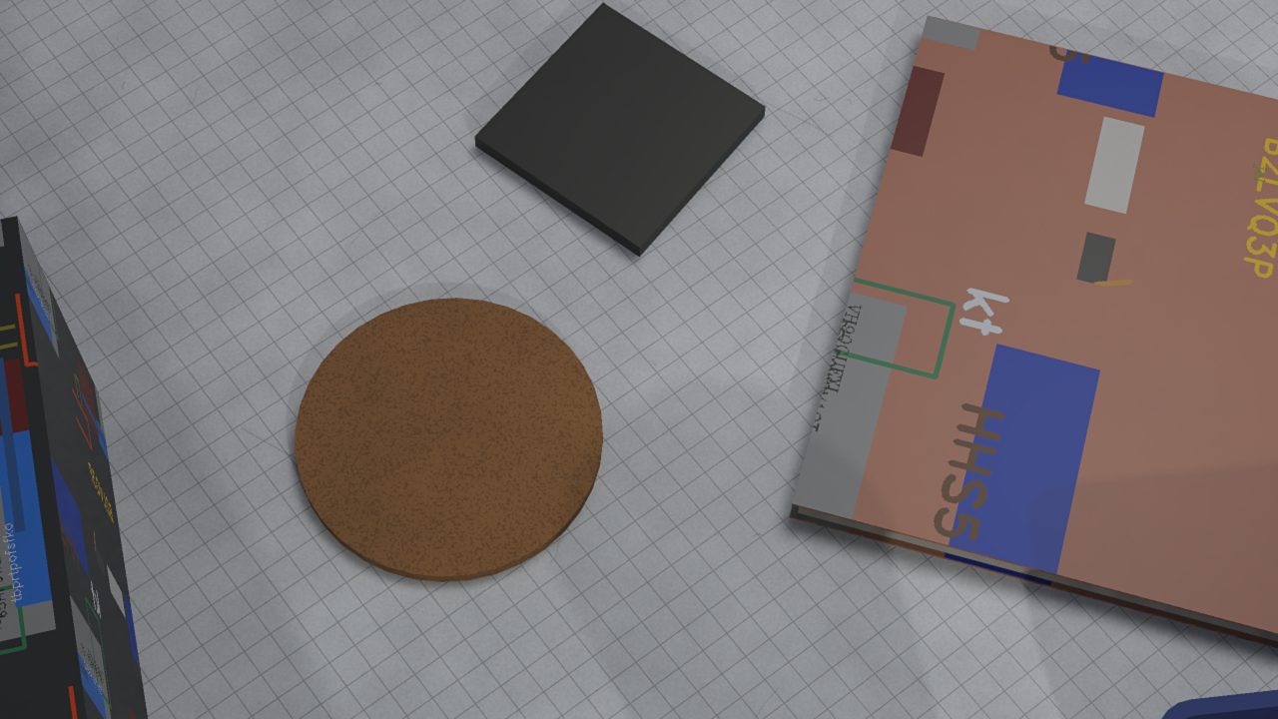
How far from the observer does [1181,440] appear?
612 millimetres

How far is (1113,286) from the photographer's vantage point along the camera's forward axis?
0.63m

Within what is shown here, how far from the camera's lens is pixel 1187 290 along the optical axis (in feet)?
2.08

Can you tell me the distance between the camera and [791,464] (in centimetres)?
61.7

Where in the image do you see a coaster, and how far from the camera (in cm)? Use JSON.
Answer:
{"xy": [448, 439], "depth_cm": 61.5}

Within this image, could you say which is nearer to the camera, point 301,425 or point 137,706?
point 137,706

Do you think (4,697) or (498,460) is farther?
(498,460)

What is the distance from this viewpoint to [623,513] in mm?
610

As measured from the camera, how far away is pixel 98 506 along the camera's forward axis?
1.875 feet

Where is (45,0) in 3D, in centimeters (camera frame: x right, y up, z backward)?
(-18.4, 11.1, -68.6)

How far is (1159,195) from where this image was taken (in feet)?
2.13

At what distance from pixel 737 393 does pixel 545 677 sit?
0.327ft

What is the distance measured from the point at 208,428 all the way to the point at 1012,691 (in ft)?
0.76

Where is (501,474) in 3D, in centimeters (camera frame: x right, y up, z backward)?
(-3.8, -3.2, -61.0)

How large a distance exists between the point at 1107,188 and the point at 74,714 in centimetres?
33.6

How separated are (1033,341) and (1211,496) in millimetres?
65

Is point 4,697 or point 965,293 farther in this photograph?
point 965,293

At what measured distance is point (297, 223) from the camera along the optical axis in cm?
65.1
